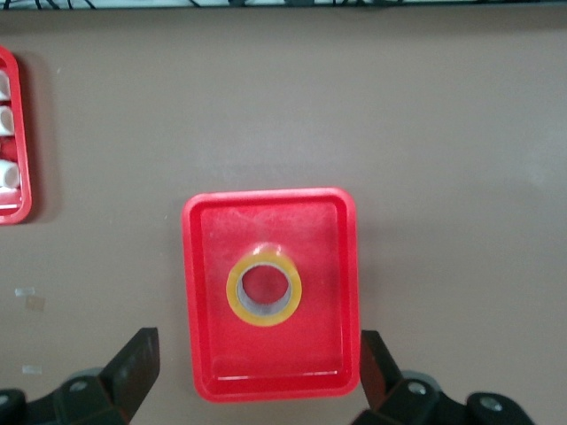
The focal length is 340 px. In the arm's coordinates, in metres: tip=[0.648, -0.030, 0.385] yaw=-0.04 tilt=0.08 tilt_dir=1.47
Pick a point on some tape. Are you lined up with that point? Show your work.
Tape: pixel (254, 313)
Spot straight below the gripper: (275, 242)
Error right in the picture ≈ -0.032 m
Error up in the picture ≈ -0.102 m
Picture right, in the arm's axes = (cos(yaw), sin(yaw)) = (cos(-0.04), sin(-0.04)) = (0.999, -0.040)
Picture up, in the arm's axes = (-sin(yaw), cos(yaw)) = (0.040, 0.999)
Move = error right × picture right + error up × picture up = -0.032 × (0.999, -0.040) + (-0.102) × (0.040, 0.999) = (-0.036, -0.101) m
Goal = tip + move = (0.648, -0.030) + (-0.036, -0.101) = (0.612, -0.131) m
Distance to move = √((-0.036)² + (-0.101)²) = 0.107 m
Lined up (within 0.02 m)? 0.107 ≥ 0.02, so no
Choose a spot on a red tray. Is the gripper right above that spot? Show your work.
Red tray: pixel (304, 356)
Spot straight below the gripper: (275, 242)
Error right in the picture ≈ 0.045 m
Error up in the picture ≈ -0.190 m
Picture right, in the arm's axes = (cos(yaw), sin(yaw)) = (cos(-0.04), sin(-0.04)) = (0.999, -0.040)
Picture up, in the arm's axes = (-sin(yaw), cos(yaw)) = (0.040, 0.999)
Move = error right × picture right + error up × picture up = 0.045 × (0.999, -0.040) + (-0.190) × (0.040, 0.999) = (0.037, -0.192) m
Goal = tip + move = (0.648, -0.030) + (0.037, -0.192) = (0.685, -0.222) m
Distance to move = √(0.037² + (-0.192)²) = 0.196 m
Lined up (within 0.02 m)? 0.196 ≥ 0.02, so no
